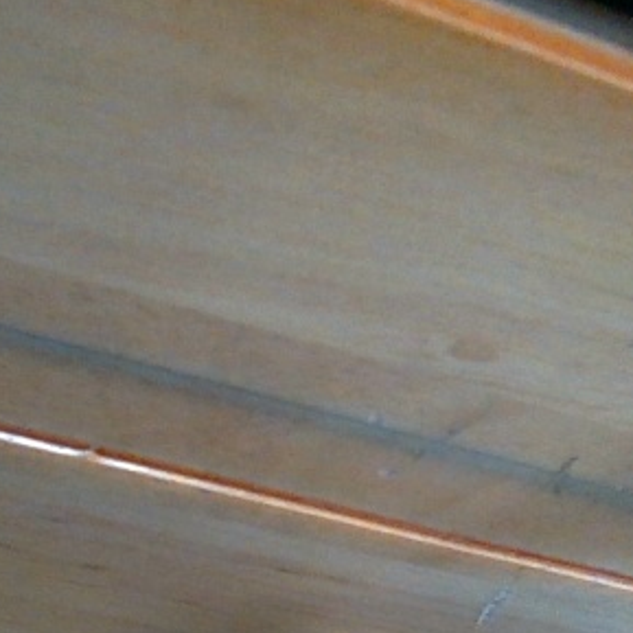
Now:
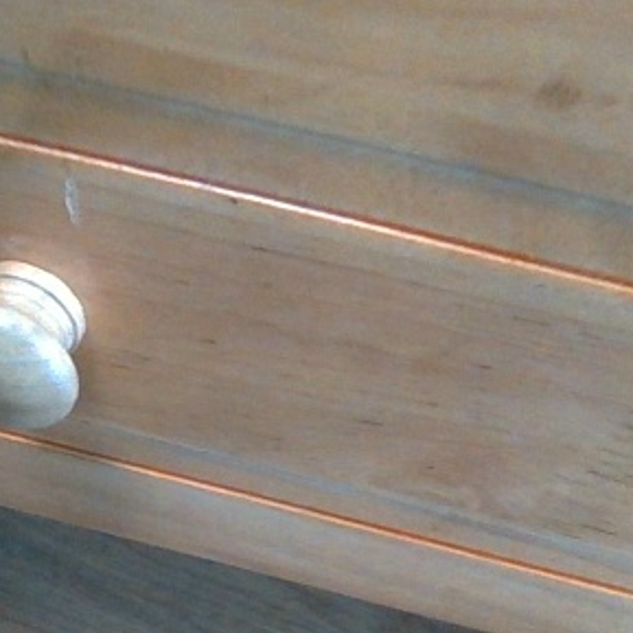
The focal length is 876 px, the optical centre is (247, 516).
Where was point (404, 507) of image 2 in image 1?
out of view
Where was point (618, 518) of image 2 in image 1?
out of view
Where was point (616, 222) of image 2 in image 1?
out of view
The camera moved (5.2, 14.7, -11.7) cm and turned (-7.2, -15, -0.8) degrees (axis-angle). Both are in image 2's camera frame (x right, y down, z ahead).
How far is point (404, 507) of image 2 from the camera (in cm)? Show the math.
In image 1: out of view, so can't triangulate
Depth by eye ≈ 16.5 cm
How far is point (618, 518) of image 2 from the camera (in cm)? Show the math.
In image 1: out of view, so can't triangulate
Depth by eye ≈ 15.4 cm
